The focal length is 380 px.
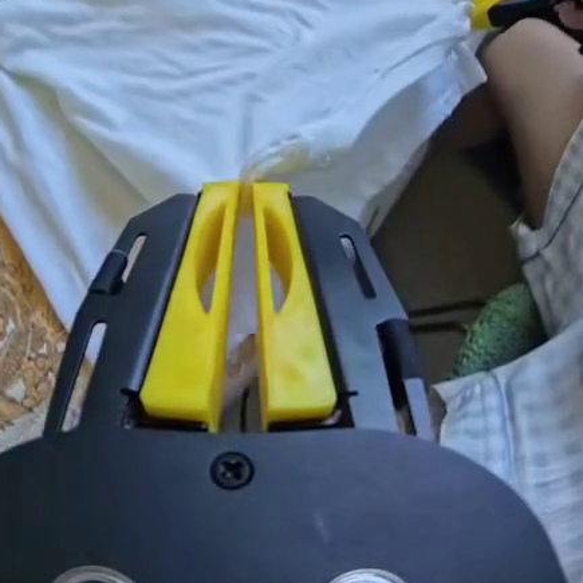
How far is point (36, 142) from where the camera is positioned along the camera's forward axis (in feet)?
0.63

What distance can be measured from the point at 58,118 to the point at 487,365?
36.5 cm

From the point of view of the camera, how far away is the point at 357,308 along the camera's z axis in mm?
85

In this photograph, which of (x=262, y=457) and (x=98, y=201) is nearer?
(x=262, y=457)

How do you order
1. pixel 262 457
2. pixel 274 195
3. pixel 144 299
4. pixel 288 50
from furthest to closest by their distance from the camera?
pixel 288 50, pixel 274 195, pixel 144 299, pixel 262 457

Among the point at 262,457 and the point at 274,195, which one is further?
the point at 274,195

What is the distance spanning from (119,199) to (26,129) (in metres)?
0.08

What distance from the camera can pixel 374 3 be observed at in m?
0.30

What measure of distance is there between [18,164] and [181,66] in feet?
0.45

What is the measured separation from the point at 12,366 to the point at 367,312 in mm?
203

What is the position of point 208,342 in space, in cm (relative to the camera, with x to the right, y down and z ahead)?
(-1.7, 1.1, 7.7)

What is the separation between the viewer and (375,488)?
55mm

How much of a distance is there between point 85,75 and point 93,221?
108 millimetres

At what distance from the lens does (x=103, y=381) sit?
2.65 inches

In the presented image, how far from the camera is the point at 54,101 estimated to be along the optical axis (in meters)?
0.20

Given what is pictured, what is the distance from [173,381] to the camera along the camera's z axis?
0.07 metres

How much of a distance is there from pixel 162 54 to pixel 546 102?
410mm

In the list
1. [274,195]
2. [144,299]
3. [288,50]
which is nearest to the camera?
[144,299]

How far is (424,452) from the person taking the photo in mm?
60

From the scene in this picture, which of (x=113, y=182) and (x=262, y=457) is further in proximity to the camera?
(x=113, y=182)

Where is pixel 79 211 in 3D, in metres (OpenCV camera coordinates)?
(-0.127, -0.042, 0.199)

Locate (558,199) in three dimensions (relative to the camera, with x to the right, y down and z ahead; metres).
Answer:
(0.266, -0.070, 0.318)

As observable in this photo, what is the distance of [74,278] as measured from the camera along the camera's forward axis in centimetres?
19.4
